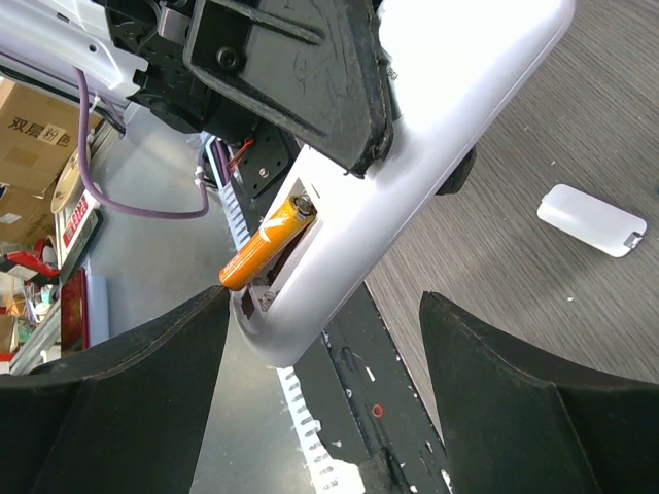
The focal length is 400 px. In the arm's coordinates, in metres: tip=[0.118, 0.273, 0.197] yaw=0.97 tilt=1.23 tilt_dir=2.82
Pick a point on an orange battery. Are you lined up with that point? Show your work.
Orange battery: pixel (296, 213)
Where the gripper would land if it went straight down: (323, 295)
Gap right in the image ≈ 0.012 m, after correcting for the viewing angle (in raw pixels, the point is left of the landing spot)
Gap up in the image ≈ 0.021 m
Image right, in the arm's axes = (cos(yaw), sin(yaw)) = (cos(0.97), sin(0.97)) = (0.565, 0.825)
Image up, in the arm's axes = (-sin(yaw), cos(yaw)) = (-0.825, 0.565)
Move = gap right * image right + gap up * image up = 0.012 * (0.565, 0.825) + 0.021 * (-0.825, 0.565) = (-0.011, 0.022) m
Target = tip + move = (0.118, 0.273) + (-0.011, 0.022) = (0.107, 0.295) m
Distance to move = sqrt((-0.011)^2 + 0.022^2) = 0.025 m
Lined up (within 0.02 m)? 0.025 >= 0.02, so no
